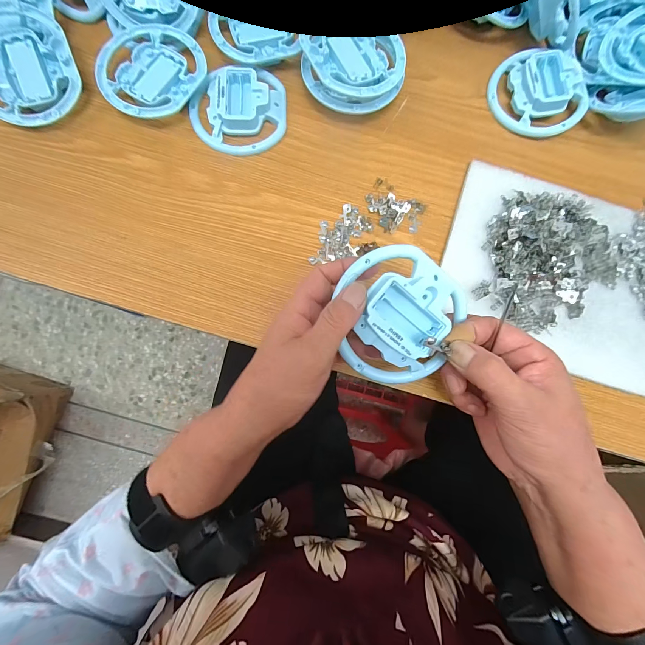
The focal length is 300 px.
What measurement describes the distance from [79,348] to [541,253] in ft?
4.399

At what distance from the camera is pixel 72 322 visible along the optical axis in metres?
1.081

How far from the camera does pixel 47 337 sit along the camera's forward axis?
1.073m

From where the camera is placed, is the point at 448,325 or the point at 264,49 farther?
the point at 264,49

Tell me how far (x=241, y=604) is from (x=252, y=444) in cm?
9.8

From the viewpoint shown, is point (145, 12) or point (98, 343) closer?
point (145, 12)

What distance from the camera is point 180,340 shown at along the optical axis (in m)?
1.049

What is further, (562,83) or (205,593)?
(562,83)

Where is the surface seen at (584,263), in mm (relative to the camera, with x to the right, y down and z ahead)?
(264, -60, 301)

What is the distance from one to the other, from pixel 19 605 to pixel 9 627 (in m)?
0.011

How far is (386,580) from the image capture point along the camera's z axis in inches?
9.17

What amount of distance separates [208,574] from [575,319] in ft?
1.277

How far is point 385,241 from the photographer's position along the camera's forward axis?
30.2 centimetres

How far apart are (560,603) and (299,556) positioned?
19.2 centimetres

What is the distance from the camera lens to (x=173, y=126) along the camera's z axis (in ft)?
1.018

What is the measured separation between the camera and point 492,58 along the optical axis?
34.8 centimetres

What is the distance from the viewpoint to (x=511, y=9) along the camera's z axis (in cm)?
34.4

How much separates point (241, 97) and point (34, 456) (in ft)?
3.715

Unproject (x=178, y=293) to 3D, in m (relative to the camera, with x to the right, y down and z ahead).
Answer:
(-0.137, -0.028, 0.284)

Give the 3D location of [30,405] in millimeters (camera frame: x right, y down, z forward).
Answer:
(-857, 245, 876)

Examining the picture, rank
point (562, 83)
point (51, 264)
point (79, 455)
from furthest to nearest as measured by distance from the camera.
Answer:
point (79, 455) > point (562, 83) > point (51, 264)

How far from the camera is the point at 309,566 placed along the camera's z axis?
0.746 feet

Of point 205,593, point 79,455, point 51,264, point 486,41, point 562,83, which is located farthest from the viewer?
point 79,455
